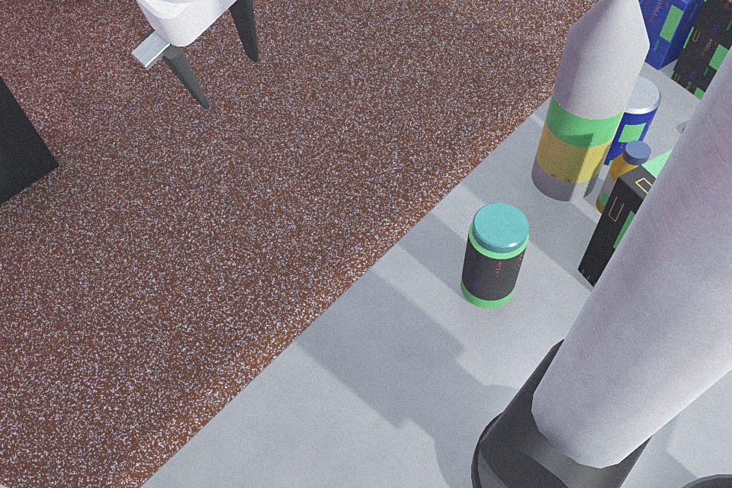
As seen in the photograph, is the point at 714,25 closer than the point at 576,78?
No

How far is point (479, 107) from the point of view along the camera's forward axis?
2296 mm

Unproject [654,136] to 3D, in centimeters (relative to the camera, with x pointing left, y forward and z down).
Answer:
(-42.2, 93.1, -15.7)

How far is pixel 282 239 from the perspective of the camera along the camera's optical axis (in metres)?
2.005

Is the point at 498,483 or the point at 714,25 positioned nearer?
the point at 498,483

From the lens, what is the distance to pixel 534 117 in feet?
3.161

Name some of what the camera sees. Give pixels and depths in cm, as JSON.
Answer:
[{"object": "jar", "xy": [494, 255], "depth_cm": 68.4}]

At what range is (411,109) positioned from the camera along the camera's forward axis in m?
2.304

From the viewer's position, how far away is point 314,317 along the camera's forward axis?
1.843 meters

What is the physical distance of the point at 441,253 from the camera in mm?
832

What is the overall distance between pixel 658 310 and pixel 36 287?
200.3 cm

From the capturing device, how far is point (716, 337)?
0.290 metres

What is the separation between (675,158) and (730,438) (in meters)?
0.551

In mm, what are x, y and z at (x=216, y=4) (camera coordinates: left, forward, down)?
(95, 404, -152)

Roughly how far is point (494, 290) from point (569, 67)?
26.6 cm

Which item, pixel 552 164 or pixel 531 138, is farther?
pixel 531 138

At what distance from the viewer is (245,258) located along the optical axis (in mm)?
1968

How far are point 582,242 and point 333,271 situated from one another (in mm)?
1163
